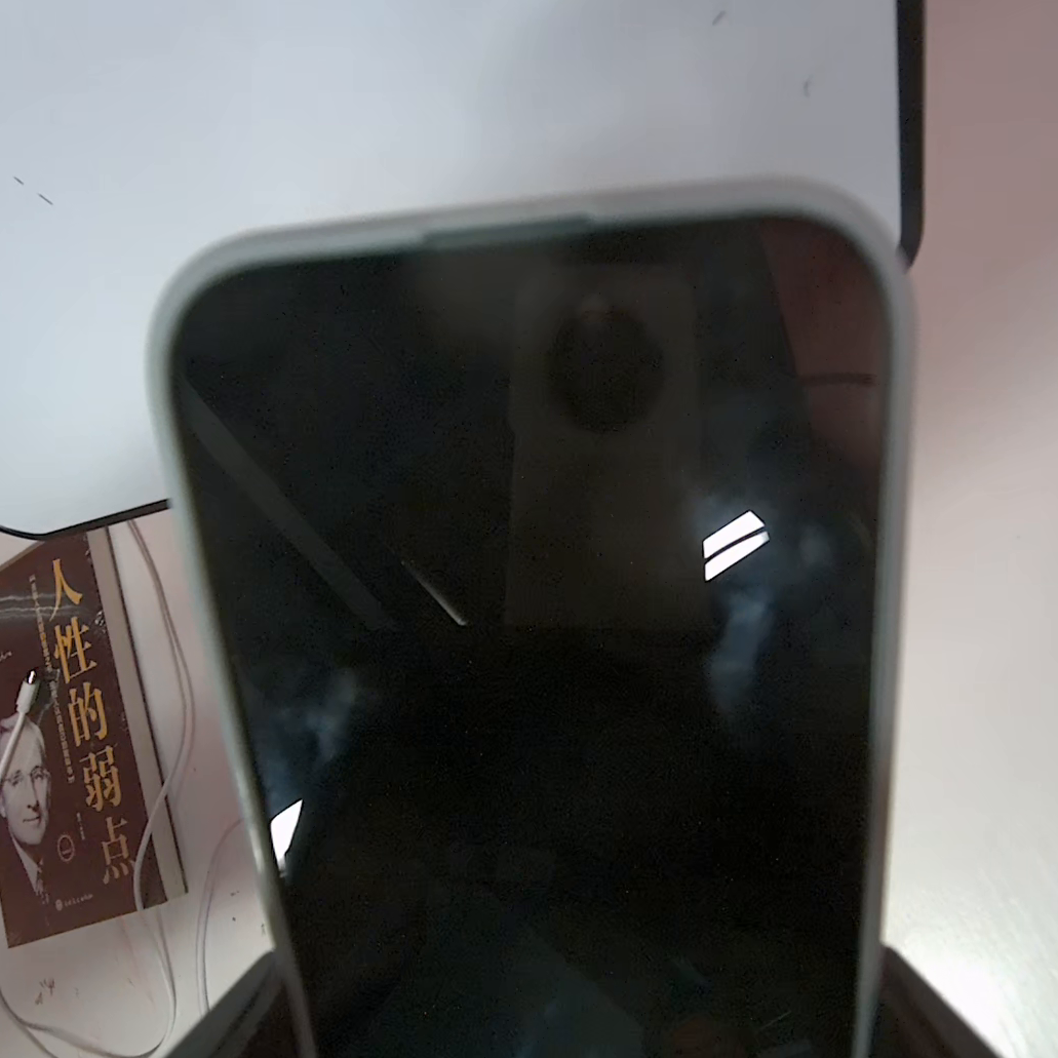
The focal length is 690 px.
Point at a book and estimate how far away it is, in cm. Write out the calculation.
Pixel: (43, 620)
Edge pixels: (15, 558), (97, 921)
Size in the image = √((97 - 15)² + (921 - 558)²) = 372 px
Real size ≈ 20.8 cm
Depth = focal length · real size / size in the image = 690 · 20.8 / 372 = 38.6 cm
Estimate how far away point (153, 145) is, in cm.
17.8
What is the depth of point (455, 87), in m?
0.161
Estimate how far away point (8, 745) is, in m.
0.417
